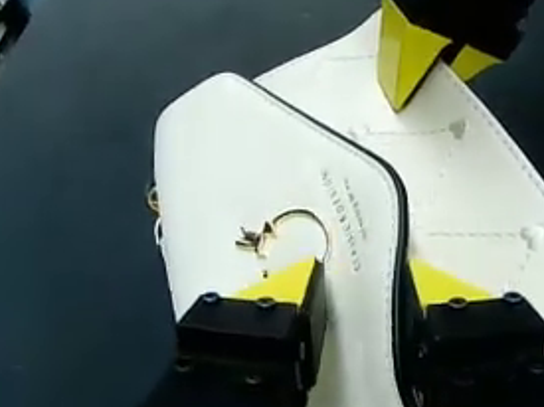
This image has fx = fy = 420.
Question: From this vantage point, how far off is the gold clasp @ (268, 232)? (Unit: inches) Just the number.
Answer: 5.4

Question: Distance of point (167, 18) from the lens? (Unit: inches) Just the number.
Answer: 13.2

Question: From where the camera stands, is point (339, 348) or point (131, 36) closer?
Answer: point (339, 348)

